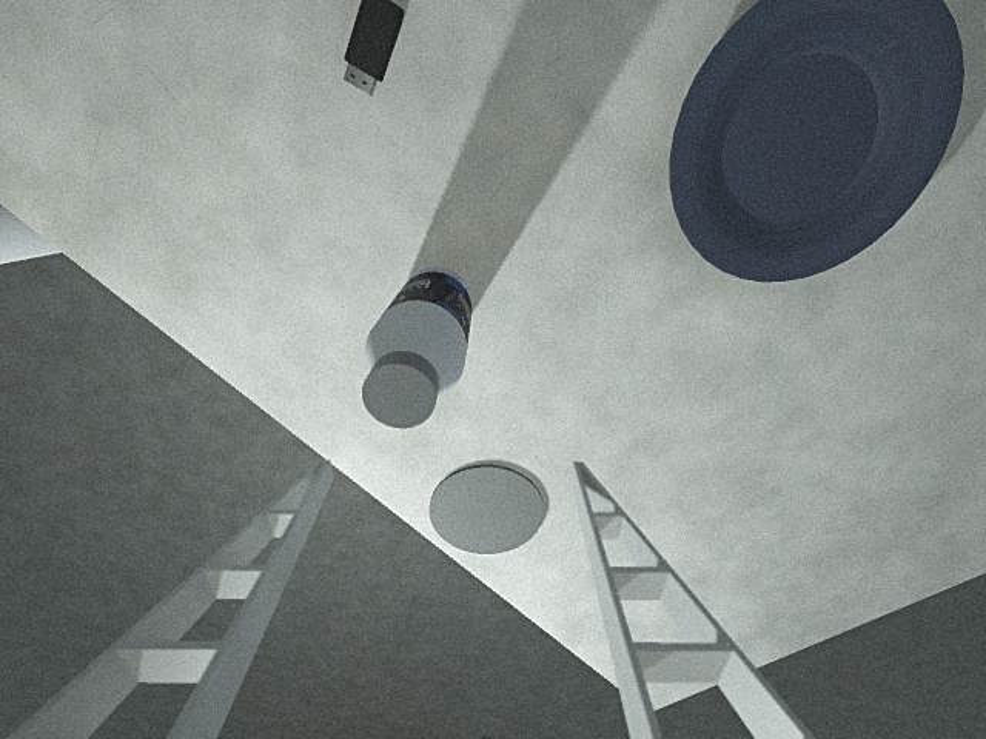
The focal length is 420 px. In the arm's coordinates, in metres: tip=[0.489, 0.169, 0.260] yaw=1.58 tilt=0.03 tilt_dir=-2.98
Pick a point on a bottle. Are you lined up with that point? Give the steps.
Bottle: at (418, 348)
Going straight down, the gripper lands at: (474, 301)
Offset right in the image ≈ -0.020 m
Offset up in the image ≈ 0.012 m, after correcting for the viewing angle (in raw pixels, the point is below the landing spot)
Image right, in the arm's axes = (cos(yaw), sin(yaw)) = (cos(1.58), sin(1.58)) = (-0.009, 1.000)
Image up, in the arm's axes = (-sin(yaw), cos(yaw)) = (-1.000, -0.009)
Move = offset right × image right + offset up × image up = -0.020 × (-0.009, 1.000) + 0.012 × (-1.000, -0.009) = (-0.012, -0.020) m
Goal = tip + move = (0.489, 0.169) + (-0.012, -0.020) = (0.477, 0.149) m
Length of the move = √((-0.012)² + (-0.020)²) = 0.023 m
Lined up (within 0.02 m)? 0.023 ≥ 0.02, so no
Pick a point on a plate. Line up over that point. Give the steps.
Plate: at (814, 131)
Going straight down, the gripper lands at: (474, 301)
Offset right in the image ≈ 0.197 m
Offset up in the image ≈ 0.104 m
Image right, in the arm's axes = (cos(yaw), sin(yaw)) = (cos(1.58), sin(1.58)) = (-0.009, 1.000)
Image up, in the arm's axes = (-sin(yaw), cos(yaw)) = (-1.000, -0.009)
Move = offset right × image right + offset up × image up = 0.197 × (-0.009, 1.000) + 0.104 × (-1.000, -0.009) = (-0.106, 0.196) m
Goal = tip + move = (0.489, 0.169) + (-0.106, 0.196) = (0.383, 0.365) m
Length of the move = √((-0.106)² + 0.196²) = 0.223 m
Lined up to begin with (within 0.02 m)? 0.223 ≥ 0.02, so no
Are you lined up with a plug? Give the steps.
Plug: at (372, 43)
Going straight down, the gripper lands at: (474, 301)
Offset right in the image ≈ -0.053 m
Offset up in the image ≈ 0.140 m
Image right, in the arm's axes = (cos(yaw), sin(yaw)) = (cos(1.58), sin(1.58)) = (-0.009, 1.000)
Image up, in the arm's axes = (-sin(yaw), cos(yaw)) = (-1.000, -0.009)
Move = offset right × image right + offset up × image up = -0.053 × (-0.009, 1.000) + 0.140 × (-1.000, -0.009) = (-0.140, -0.054) m
Goal = tip + move = (0.489, 0.169) + (-0.140, -0.054) = (0.349, 0.115) m
Length of the move = √((-0.140)² + (-0.054)²) = 0.150 m
Lined up (within 0.02 m)? 0.150 ≥ 0.02, so no
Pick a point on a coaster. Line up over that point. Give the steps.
Coaster: at (486, 508)
Going straight down, the gripper lands at: (474, 301)
Offset right in the image ≈ 0.009 m
Offset up in the image ≈ -0.186 m
Image right, in the arm's axes = (cos(yaw), sin(yaw)) = (cos(1.58), sin(1.58)) = (-0.009, 1.000)
Image up, in the arm's axes = (-sin(yaw), cos(yaw)) = (-1.000, -0.009)
Move = offset right × image right + offset up × image up = 0.009 × (-0.009, 1.000) + (-0.186) × (-1.000, -0.009) = (0.186, 0.011) m
Goal = tip + move = (0.489, 0.169) + (0.186, 0.011) = (0.675, 0.180) m
Length of the move = √(0.186² + 0.011²) = 0.186 m
Lined up to begin with (within 0.02 m)? 0.186 ≥ 0.02, so no
